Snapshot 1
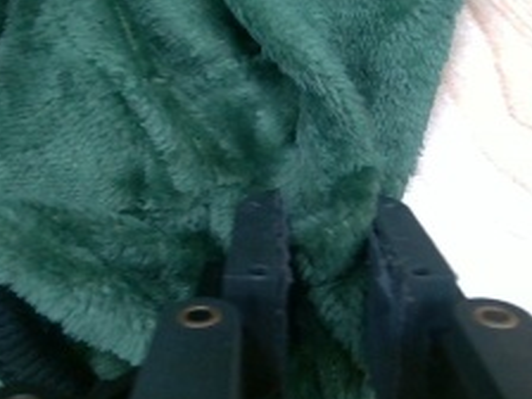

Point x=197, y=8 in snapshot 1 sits 10.2 cm from the camera.
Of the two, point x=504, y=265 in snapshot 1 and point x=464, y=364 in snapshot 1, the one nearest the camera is point x=464, y=364 in snapshot 1.
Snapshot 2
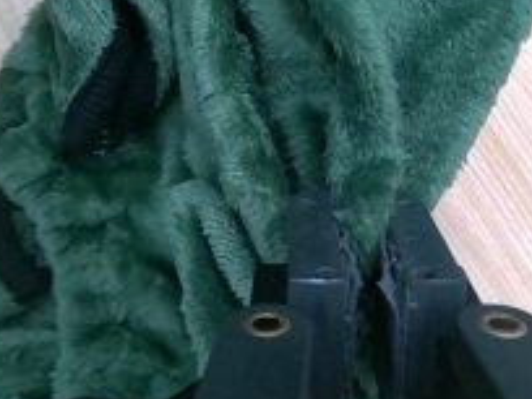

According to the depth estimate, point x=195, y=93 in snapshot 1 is 9.9 cm from the camera.
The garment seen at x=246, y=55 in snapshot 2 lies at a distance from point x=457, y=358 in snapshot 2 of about 7.0 cm.
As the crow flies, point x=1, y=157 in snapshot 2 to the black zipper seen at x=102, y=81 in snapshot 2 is 4.3 cm.
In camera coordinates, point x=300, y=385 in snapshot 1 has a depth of 8.5 cm.
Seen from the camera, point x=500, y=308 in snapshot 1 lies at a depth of 6.8 cm.
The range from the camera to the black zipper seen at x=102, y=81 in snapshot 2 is 13.5 cm.
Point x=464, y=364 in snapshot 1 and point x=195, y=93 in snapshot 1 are 6.6 cm apart.
